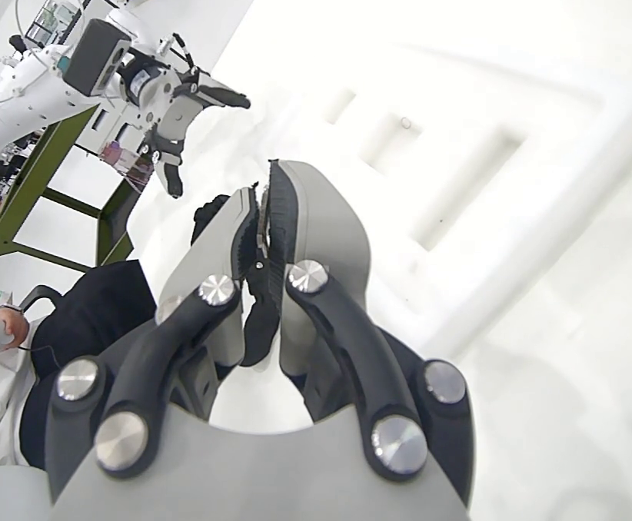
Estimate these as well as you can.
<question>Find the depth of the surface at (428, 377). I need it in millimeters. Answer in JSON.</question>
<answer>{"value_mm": 80}</answer>
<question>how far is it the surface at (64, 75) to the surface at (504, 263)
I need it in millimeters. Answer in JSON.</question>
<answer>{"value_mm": 382}</answer>
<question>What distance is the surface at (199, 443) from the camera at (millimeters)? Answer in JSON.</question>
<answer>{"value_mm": 65}</answer>
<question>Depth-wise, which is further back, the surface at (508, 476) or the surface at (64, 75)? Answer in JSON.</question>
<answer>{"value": "surface at (64, 75)"}</answer>
